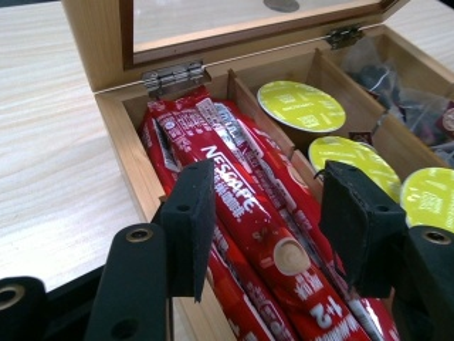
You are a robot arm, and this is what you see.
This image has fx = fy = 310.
From the viewpoint of this photo, the wooden tea box at pixel (x=159, y=47) is 16 centimeters away.
The true length of the lid hinge at pixel (x=178, y=77), not its pixel size, is 4 centimeters.
As far as I can tell, the lid hinge at pixel (x=178, y=77) is 18 centimeters from the camera.
